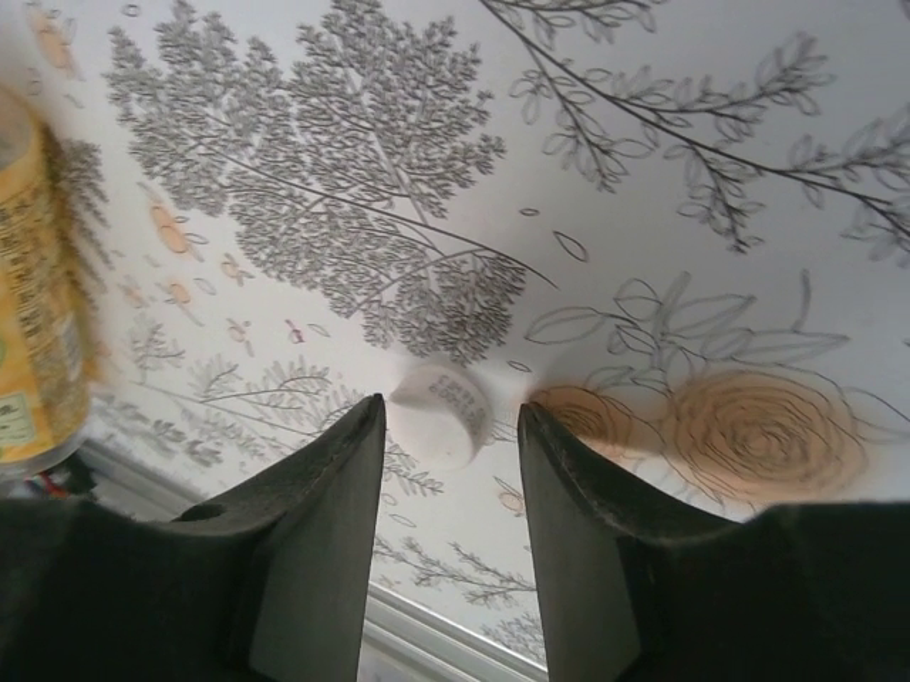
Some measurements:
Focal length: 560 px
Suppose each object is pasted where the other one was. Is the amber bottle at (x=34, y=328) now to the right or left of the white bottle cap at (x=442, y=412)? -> right
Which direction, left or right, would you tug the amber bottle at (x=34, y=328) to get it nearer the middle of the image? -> right
